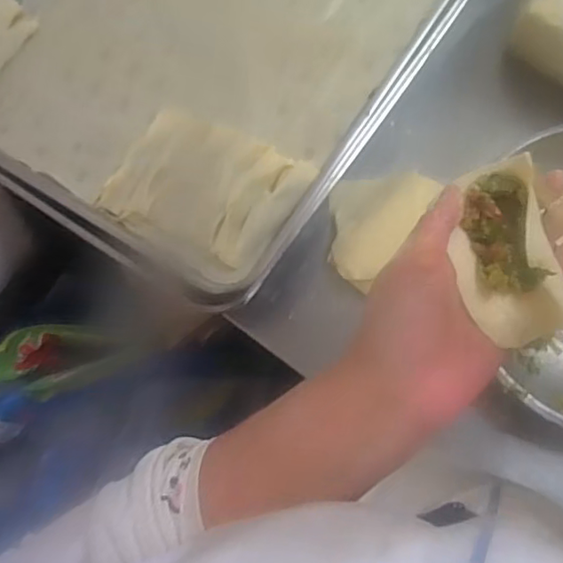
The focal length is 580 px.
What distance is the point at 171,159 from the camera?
50.0cm

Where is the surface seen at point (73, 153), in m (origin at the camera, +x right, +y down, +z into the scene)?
(-0.176, -0.118, 0.554)

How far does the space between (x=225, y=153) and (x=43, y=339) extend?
33.5cm

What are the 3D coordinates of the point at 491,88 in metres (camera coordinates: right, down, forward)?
(0.223, -0.205, 0.561)

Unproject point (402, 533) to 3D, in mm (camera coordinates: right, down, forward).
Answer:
(46, 90, 217)

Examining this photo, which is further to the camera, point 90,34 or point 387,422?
point 90,34

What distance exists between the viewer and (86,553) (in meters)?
0.29

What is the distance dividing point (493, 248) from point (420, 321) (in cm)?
6.4

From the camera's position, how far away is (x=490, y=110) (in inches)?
22.34

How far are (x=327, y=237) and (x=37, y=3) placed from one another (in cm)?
38.9

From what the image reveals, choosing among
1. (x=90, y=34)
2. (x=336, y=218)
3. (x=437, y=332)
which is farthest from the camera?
(x=90, y=34)

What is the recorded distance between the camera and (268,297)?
0.52 m

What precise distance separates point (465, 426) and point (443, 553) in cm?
25.8

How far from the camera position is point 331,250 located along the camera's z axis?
50.2 centimetres

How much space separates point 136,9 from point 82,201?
0.702 ft

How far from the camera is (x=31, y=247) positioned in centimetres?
71.7

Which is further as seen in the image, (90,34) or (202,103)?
(90,34)

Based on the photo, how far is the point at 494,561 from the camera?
207 millimetres

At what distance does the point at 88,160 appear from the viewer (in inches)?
21.59

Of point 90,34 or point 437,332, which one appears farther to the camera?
point 90,34

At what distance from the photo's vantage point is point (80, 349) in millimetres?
727

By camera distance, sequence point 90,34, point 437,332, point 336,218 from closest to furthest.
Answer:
point 437,332
point 336,218
point 90,34

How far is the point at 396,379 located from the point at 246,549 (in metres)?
0.09
